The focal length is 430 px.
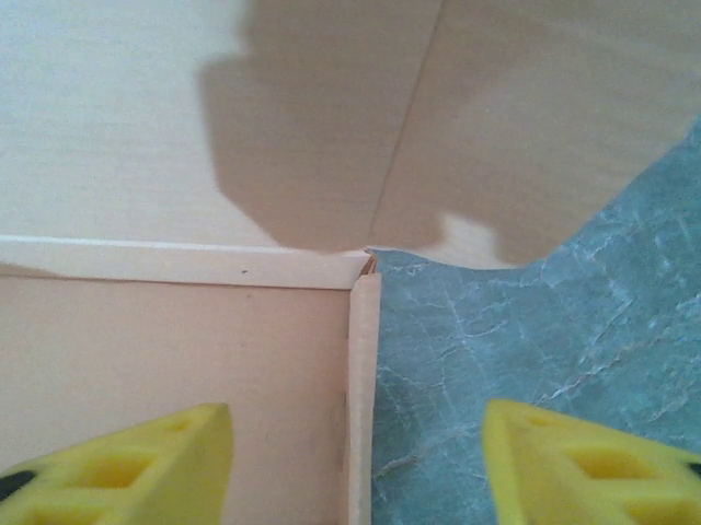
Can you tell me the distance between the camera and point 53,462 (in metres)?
0.067

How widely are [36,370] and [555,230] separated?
165mm

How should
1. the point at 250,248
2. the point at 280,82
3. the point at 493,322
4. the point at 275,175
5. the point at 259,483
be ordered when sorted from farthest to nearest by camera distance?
1. the point at 493,322
2. the point at 259,483
3. the point at 250,248
4. the point at 275,175
5. the point at 280,82

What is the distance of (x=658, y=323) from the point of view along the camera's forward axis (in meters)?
0.174

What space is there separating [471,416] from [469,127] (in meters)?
0.122

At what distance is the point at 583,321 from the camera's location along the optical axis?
0.560 feet

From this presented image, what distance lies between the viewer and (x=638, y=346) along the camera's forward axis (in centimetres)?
17.1

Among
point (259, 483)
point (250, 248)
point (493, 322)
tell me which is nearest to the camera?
point (250, 248)

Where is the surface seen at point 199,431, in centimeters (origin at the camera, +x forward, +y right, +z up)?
(7.7, -2.8, -3.1)

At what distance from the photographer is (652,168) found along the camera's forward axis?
190 millimetres

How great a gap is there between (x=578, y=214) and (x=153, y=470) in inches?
3.41

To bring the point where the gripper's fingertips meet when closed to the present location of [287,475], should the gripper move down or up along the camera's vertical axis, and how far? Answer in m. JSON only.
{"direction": "down", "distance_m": 0.039}

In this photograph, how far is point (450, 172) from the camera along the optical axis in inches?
3.10

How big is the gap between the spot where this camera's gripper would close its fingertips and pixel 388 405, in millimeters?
65

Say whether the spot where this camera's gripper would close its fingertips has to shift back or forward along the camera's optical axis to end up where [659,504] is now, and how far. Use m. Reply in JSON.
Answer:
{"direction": "back", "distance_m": 0.034}

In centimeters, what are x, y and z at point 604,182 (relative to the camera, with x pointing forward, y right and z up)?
(7.3, 4.3, 1.3)

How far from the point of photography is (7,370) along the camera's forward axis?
0.466 feet

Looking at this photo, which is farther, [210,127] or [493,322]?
[493,322]

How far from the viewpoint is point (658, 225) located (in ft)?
0.604

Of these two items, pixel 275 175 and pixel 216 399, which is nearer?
pixel 275 175

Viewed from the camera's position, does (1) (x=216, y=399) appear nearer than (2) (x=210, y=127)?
No

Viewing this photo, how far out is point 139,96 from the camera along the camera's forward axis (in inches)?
2.62

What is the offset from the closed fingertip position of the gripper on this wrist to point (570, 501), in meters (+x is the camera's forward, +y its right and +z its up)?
(-0.035, 0.029, 0.002)

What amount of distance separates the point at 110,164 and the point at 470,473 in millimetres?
148

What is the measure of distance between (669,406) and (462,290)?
9.4 centimetres

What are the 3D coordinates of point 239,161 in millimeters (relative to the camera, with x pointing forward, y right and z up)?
(80, -22, 18)

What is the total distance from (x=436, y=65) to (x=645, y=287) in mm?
166
